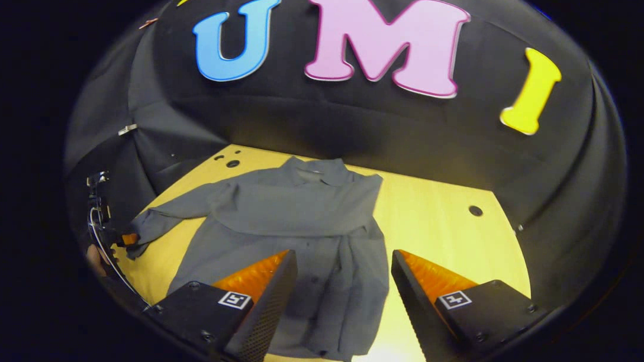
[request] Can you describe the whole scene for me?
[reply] A dark grey shirt is laid out on a yellow wooden table, with one sleeve folded across it and the other stretched to the left. Black fabric surrounds the table, with big blue, pink and yellow letters on it. Two black and orange gripper jaws reach in from the bottom of the view.
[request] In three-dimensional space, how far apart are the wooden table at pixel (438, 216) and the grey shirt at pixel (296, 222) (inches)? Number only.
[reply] 14.7
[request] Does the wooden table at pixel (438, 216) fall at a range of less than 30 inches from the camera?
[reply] yes
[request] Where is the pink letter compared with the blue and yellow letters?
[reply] The pink letter is between the blue letter on its left and the yellow letter on its right.
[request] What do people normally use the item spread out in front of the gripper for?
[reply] It is a garment, normally worn to cover the upper body.
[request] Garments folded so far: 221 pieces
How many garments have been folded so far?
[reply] 221 pieces
